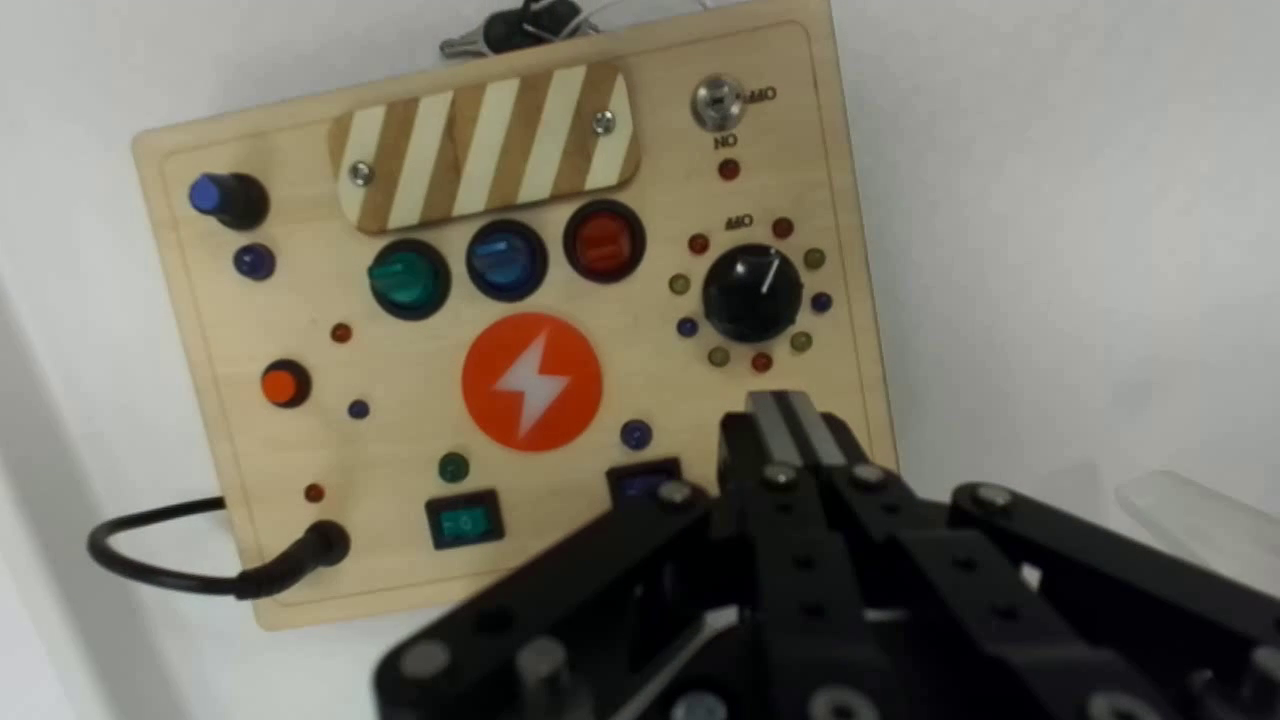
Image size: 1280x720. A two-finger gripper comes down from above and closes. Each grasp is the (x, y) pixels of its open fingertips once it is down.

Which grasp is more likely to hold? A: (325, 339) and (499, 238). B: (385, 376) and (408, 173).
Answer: B

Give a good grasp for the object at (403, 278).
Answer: [[391, 346], [424, 210]]

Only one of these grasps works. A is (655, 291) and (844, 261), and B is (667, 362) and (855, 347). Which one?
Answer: A

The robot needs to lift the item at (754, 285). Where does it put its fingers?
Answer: [[647, 286], [857, 288]]

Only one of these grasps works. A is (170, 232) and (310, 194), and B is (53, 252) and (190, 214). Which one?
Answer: A

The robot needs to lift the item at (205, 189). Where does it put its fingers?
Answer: [[235, 267], [242, 134]]

